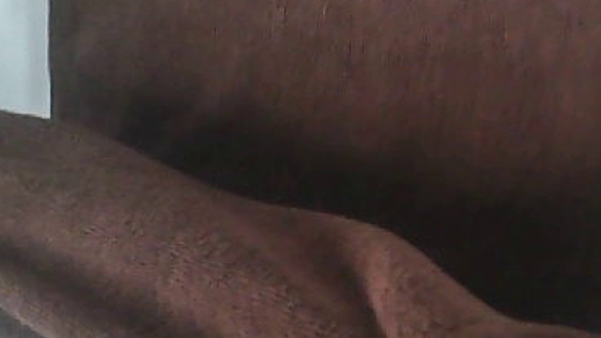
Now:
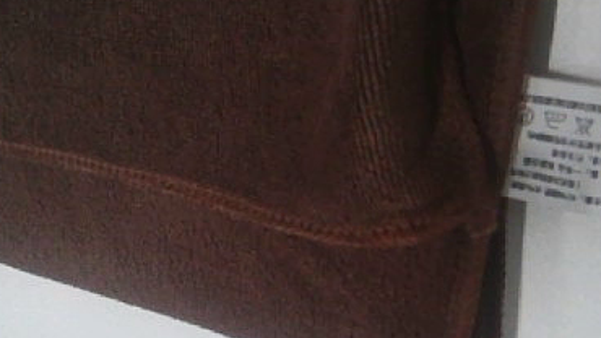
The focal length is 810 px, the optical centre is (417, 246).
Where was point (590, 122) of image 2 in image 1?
out of view
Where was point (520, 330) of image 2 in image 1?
out of view
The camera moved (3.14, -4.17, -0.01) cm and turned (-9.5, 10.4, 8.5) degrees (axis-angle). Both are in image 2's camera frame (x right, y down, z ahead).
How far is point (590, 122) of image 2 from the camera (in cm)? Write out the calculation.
Same point in image 1: out of view, so can't triangulate
Estimated depth: about 16.4 cm
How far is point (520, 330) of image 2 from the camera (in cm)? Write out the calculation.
Same point in image 1: out of view, so can't triangulate
Estimated depth: about 18.8 cm
